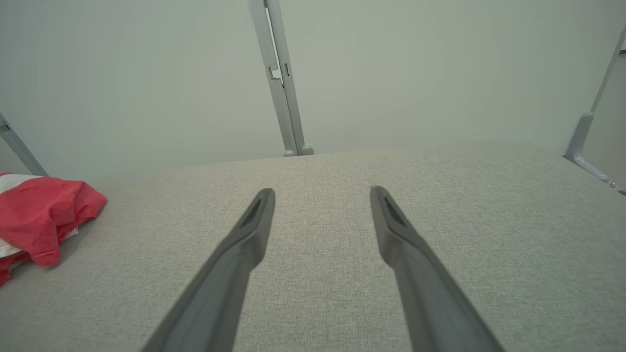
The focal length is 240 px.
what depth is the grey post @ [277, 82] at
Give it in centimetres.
67.6 cm
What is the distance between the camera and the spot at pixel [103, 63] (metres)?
0.655 m
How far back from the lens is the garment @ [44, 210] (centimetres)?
29.1 cm
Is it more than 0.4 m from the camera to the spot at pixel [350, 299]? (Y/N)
N
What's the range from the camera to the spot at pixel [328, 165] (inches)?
16.3 in
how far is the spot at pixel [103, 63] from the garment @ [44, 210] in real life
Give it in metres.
0.568 m
